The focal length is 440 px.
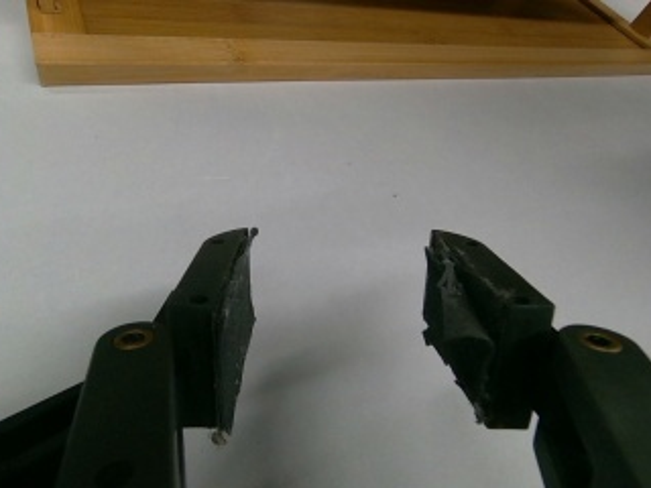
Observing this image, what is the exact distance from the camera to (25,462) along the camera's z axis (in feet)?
0.190

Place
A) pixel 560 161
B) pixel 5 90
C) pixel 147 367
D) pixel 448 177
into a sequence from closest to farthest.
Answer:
pixel 147 367 → pixel 5 90 → pixel 448 177 → pixel 560 161

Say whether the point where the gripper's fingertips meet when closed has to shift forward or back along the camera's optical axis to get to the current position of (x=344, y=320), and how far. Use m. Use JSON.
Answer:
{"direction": "forward", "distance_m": 0.029}

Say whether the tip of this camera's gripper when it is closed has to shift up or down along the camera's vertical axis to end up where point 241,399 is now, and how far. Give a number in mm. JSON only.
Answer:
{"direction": "down", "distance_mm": 35}

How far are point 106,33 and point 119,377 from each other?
7.12 inches

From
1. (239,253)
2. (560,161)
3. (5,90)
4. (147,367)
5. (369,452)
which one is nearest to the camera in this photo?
(147,367)

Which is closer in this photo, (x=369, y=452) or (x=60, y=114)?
(x=369, y=452)

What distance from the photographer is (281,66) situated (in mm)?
206

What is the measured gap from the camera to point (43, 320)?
0.374ft

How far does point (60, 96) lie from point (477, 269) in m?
0.164

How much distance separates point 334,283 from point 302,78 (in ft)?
0.381

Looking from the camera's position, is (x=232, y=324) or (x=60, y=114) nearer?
(x=232, y=324)

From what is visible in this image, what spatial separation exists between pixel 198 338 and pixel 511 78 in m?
0.285

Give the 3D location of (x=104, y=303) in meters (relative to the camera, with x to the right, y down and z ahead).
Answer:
(-0.063, 0.017, 0.122)

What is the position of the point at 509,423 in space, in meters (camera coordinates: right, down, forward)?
(0.033, 0.032, 0.081)

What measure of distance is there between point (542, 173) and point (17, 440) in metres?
0.239

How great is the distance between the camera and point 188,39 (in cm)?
19.3

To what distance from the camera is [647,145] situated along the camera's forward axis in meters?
0.288

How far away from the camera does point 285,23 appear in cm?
23.7

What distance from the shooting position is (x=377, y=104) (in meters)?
0.224

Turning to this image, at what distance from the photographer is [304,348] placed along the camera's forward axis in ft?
0.436

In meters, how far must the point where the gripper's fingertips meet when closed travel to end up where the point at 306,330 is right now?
0.031

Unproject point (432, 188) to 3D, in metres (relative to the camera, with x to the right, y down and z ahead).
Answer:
(0.047, -0.025, 0.197)

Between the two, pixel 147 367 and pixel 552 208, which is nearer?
pixel 147 367

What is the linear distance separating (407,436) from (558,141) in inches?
8.04

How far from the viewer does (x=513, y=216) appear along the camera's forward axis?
0.665ft

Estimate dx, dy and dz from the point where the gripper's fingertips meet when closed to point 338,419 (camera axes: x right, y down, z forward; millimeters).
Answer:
(0, 42, 9)
